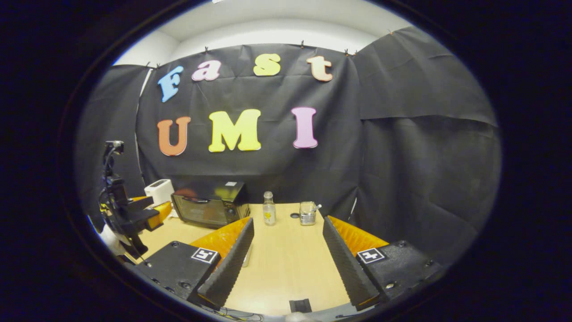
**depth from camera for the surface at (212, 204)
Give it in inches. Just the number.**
21.2

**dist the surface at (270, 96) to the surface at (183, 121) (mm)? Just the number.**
655

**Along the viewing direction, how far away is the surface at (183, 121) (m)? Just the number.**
0.788

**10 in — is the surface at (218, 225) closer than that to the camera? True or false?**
False

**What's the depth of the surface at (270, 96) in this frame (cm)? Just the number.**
85.4

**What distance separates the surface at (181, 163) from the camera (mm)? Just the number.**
848

